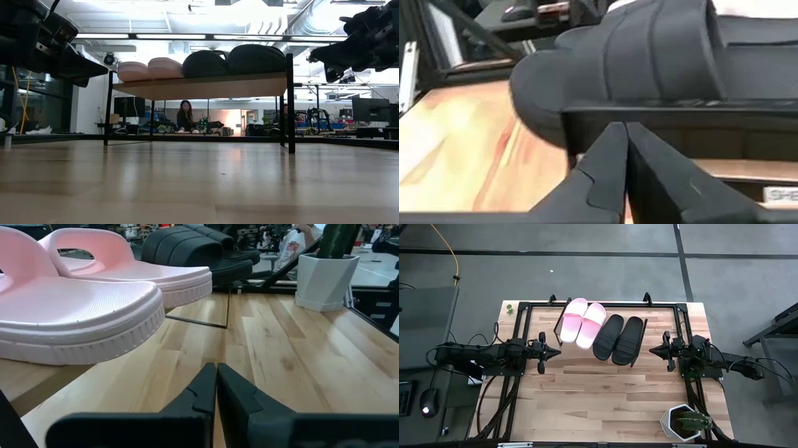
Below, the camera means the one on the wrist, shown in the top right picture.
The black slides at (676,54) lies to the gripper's right.
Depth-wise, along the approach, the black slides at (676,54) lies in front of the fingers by 5 cm.
